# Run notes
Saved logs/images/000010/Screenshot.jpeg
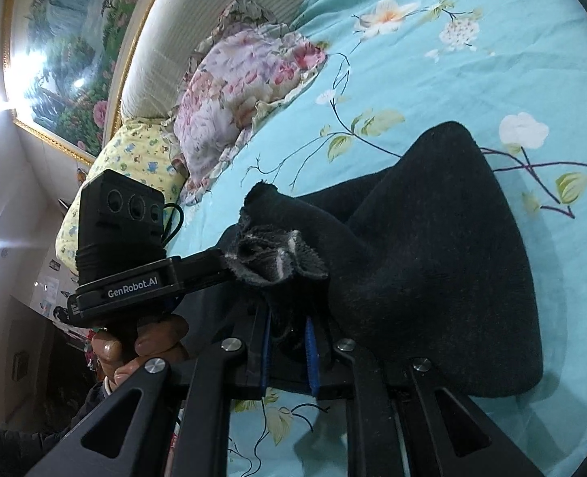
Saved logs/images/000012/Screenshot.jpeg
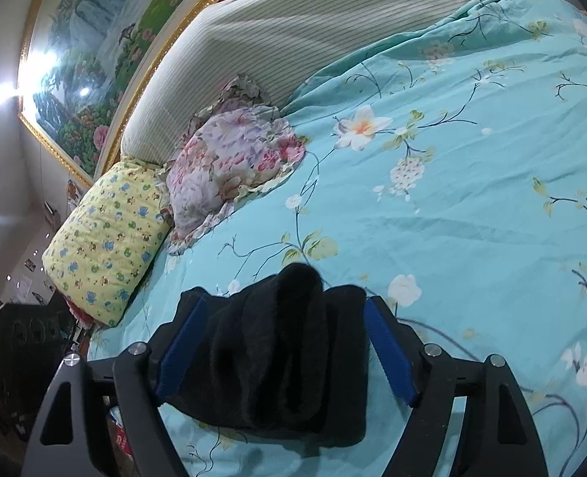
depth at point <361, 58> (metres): 0.386
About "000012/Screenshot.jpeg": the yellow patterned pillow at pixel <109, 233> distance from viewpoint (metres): 0.603
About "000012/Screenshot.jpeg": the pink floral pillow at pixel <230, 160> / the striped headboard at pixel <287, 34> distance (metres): 0.306
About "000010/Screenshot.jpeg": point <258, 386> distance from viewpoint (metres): 0.064
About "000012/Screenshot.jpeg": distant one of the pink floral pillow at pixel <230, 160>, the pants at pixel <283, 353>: pink floral pillow
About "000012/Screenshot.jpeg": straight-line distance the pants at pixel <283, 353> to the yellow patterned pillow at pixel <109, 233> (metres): 0.719
